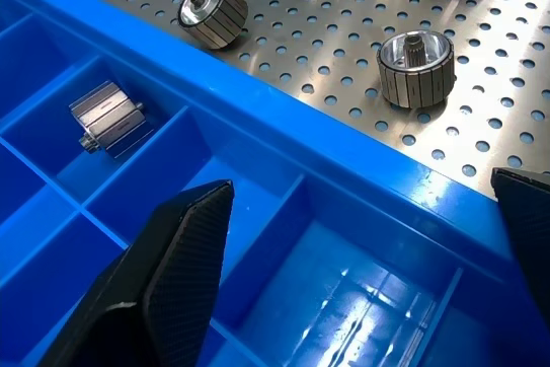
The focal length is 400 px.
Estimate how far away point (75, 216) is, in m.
0.142
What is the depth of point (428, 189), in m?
0.107
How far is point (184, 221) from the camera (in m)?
0.075
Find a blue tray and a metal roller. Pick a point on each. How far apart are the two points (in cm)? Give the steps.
Blue tray: pixel (368, 264), depth ≈ 16.4 cm
Metal roller: pixel (415, 59), depth ≈ 19.9 cm
Gap across the image ≈ 9.5 cm
Depth gap = 19.9 − 16.4 = 3.5 cm
Straight-line distance = √(gap across the image² + depth gap²) = √(9.5² + 3.5²) = 10.1 cm
